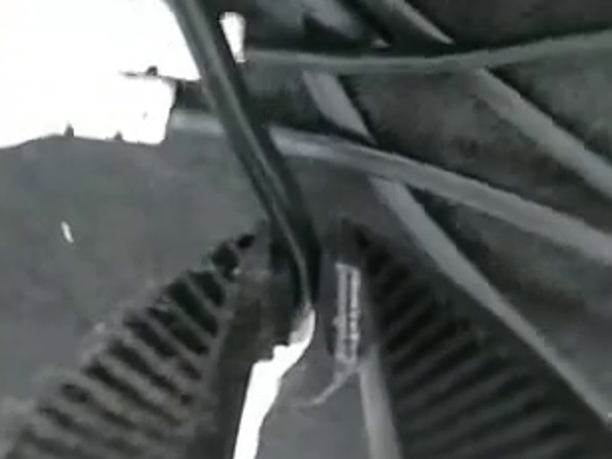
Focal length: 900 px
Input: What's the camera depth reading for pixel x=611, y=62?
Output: 13.0cm
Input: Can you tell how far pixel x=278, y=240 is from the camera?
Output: 12.6cm
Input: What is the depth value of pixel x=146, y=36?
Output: 12.1cm
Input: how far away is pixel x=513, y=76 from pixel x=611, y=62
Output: 1.4cm
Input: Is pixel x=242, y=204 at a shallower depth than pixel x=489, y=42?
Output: no
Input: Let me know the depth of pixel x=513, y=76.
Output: 13.3cm
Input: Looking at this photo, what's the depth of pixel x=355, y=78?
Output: 13.5cm
